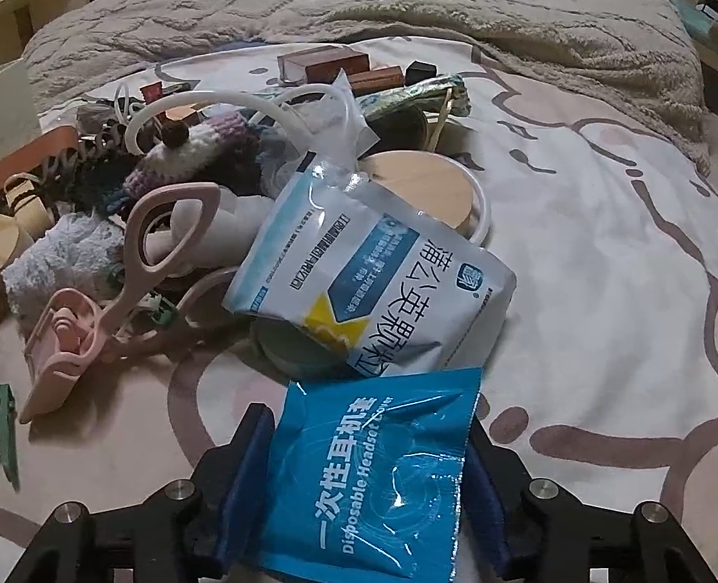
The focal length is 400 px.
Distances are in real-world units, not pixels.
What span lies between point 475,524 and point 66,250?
178 mm

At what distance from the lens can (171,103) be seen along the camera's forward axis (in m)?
0.127

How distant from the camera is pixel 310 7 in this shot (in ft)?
1.608

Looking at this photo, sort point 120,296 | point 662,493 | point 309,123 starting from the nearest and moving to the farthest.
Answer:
point 662,493 → point 120,296 → point 309,123

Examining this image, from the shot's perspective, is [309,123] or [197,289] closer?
[197,289]

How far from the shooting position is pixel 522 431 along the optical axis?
11.7 cm

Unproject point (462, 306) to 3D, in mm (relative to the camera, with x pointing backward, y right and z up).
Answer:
(-125, 33, -5)

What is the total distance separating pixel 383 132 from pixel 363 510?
0.608ft

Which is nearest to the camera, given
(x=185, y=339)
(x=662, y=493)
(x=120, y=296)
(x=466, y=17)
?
(x=662, y=493)

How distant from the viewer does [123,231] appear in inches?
5.96

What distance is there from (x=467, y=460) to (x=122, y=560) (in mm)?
85

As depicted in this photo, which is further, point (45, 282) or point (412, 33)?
point (412, 33)

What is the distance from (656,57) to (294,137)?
0.448 metres

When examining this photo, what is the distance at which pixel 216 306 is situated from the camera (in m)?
0.147

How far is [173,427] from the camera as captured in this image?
12.1 centimetres

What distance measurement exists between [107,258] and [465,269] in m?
0.141

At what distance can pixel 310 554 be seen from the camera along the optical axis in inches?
3.28

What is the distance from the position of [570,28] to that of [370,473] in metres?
0.506

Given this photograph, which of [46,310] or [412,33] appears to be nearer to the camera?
[46,310]

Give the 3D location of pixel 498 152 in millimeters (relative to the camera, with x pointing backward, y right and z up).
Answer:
(-239, 91, 92)

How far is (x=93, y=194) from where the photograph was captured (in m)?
0.145

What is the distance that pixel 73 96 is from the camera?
45.5cm

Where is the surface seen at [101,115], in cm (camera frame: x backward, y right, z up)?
(-28.7, -23.8, 16.7)
